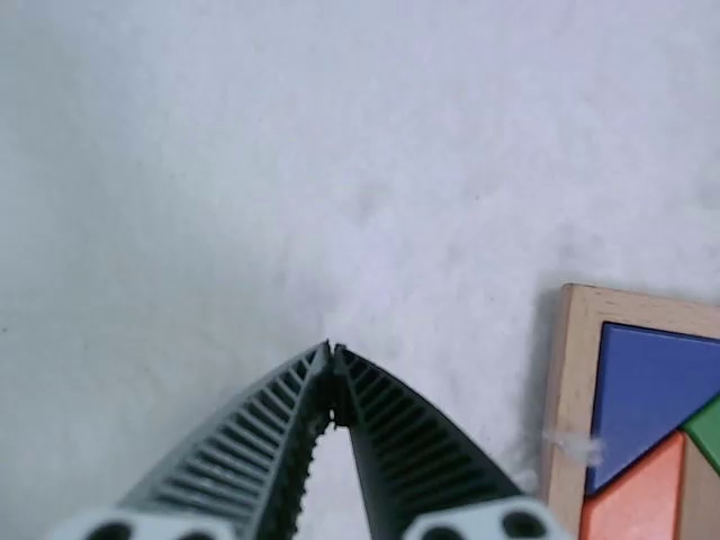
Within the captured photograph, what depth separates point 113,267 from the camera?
0.153m

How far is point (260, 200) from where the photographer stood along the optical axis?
154 mm

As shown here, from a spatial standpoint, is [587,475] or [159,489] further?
[587,475]

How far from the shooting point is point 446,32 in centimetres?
15.8

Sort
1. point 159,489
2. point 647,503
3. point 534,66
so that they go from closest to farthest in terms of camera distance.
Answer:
point 159,489 → point 647,503 → point 534,66

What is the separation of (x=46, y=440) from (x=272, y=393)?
8.9 centimetres

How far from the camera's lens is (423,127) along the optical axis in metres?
0.155

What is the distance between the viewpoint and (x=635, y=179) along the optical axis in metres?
0.154

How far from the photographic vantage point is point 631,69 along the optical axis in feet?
0.514

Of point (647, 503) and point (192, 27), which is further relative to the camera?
point (192, 27)

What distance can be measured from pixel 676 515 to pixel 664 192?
9.1 centimetres

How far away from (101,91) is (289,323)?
0.092 metres

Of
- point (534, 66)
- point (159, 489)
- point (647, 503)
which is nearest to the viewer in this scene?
point (159, 489)

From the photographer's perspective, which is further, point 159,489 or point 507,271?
point 507,271

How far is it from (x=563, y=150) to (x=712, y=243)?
0.172 feet

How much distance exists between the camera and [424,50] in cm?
15.7

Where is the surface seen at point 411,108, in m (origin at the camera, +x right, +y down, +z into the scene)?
(0.016, -0.050, 0.156)

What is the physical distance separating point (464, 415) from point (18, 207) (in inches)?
5.80

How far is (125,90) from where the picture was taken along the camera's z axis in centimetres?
15.7

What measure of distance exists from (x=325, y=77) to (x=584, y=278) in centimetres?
9.9

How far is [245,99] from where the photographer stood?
156 millimetres

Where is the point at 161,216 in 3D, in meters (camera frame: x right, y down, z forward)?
(-0.060, -0.016, 0.154)

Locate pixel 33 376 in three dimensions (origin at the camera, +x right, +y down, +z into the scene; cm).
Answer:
(-9.6, 3.1, 15.0)
